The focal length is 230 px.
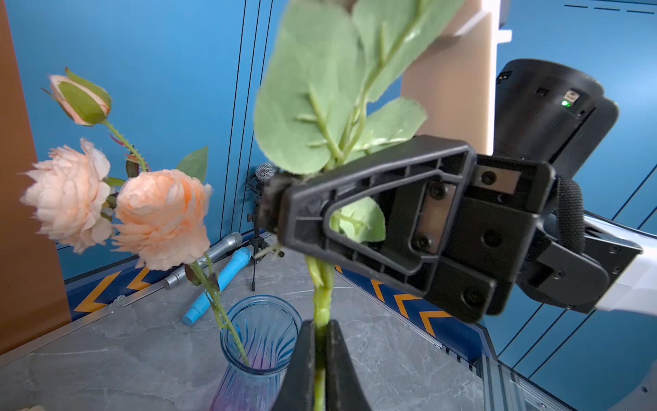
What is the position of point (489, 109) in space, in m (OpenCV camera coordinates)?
(0.083, -0.043, 0.114)

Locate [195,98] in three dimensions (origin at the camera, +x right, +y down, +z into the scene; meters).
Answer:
(-0.255, -0.196, 0.465)

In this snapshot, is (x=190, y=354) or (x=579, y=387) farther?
(x=579, y=387)

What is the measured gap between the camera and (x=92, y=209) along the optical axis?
164 mm

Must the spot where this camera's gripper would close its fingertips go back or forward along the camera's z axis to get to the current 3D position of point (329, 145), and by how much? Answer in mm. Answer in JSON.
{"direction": "back", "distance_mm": 18}

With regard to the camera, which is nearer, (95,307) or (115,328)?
(115,328)

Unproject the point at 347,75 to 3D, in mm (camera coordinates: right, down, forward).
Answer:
(8, -35, 68)

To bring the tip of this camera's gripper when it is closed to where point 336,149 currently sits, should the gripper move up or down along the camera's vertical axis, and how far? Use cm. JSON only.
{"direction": "up", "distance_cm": 6.7}

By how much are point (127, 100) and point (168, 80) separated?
0.244 feet

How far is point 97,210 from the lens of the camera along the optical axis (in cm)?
16.6

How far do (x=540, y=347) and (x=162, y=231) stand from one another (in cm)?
82.6

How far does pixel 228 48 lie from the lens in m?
0.479

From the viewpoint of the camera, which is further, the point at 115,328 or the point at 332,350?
the point at 115,328

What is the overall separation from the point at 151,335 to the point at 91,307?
0.145 meters

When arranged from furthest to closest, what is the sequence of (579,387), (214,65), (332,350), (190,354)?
(579,387) → (214,65) → (190,354) → (332,350)

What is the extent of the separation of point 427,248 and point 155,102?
498 millimetres

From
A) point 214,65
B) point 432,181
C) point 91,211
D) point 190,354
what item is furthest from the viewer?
point 214,65

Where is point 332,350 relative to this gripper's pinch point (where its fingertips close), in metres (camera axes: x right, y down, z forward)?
(0.003, -0.005, -0.020)

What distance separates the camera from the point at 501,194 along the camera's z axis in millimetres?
96

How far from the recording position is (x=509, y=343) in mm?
595

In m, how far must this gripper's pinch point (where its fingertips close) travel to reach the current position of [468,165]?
0.090

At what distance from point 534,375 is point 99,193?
0.917 metres

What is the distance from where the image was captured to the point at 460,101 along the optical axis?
0.117 m

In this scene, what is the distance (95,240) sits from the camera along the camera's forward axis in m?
0.173

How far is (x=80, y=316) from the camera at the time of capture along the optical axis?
45.5 cm

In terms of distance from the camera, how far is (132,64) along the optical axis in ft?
1.189
